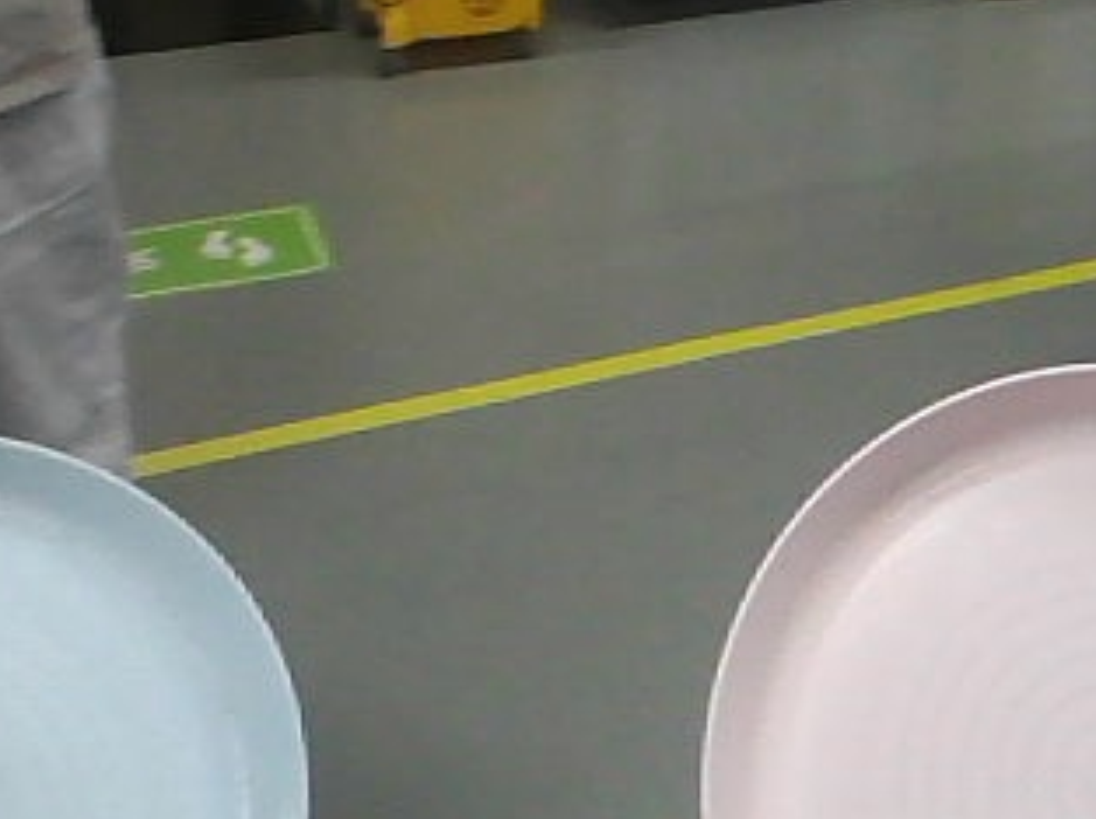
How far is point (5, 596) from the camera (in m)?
0.419
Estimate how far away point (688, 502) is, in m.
2.200
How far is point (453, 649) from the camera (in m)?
2.058
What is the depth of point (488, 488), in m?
2.278
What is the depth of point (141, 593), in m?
0.429
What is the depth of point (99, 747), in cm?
40.8
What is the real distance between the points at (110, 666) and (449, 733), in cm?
154.8
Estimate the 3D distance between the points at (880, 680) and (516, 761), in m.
1.545
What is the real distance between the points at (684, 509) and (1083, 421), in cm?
181.9
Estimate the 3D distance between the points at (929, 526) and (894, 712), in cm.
4.4
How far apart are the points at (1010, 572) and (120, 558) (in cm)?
22.1
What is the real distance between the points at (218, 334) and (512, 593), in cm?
50.5
